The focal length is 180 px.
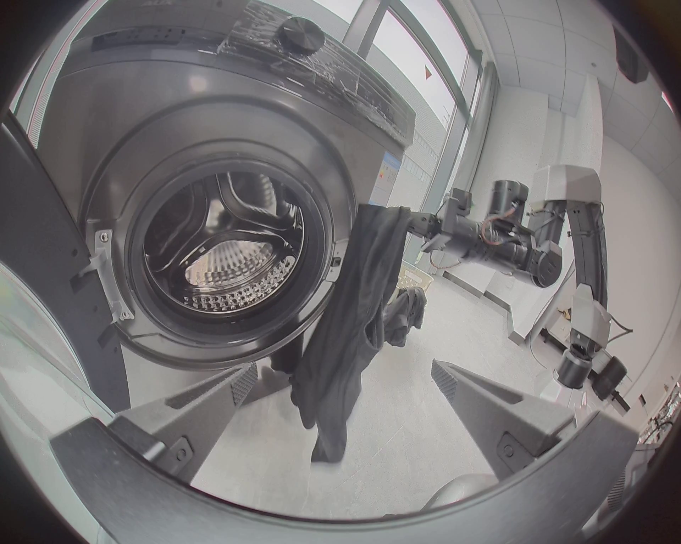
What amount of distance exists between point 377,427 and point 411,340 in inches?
22.16

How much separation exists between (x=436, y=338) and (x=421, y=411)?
56.6 cm

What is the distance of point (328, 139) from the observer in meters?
0.234

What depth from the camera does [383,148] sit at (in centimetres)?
30.3

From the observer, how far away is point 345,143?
0.831ft

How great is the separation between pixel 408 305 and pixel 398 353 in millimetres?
332

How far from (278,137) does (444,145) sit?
2.104 m

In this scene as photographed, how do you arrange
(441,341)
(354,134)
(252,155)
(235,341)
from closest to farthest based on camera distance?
(252,155) → (354,134) → (235,341) → (441,341)

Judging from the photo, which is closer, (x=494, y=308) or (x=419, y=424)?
(x=419, y=424)

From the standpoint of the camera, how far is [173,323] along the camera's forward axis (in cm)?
22.4

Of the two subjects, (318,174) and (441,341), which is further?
(441,341)

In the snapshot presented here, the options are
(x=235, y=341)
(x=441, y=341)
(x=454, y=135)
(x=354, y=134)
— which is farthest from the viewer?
(x=454, y=135)

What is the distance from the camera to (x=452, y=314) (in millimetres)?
1393

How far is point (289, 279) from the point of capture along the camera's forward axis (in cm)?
41.6

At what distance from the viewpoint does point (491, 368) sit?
34.43 inches

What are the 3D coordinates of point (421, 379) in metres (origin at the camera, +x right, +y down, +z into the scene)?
(0.364, 0.483, 0.720)

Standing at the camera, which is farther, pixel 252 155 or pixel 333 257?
pixel 333 257

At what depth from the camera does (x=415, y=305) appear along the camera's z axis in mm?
717

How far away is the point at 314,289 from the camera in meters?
0.389

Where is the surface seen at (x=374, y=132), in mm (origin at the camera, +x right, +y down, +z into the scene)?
(58, -242, 269)

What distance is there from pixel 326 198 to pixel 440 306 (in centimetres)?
154.0

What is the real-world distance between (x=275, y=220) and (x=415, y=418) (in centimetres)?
85.7

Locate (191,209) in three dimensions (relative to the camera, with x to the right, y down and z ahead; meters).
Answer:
(-0.371, -0.157, 0.370)
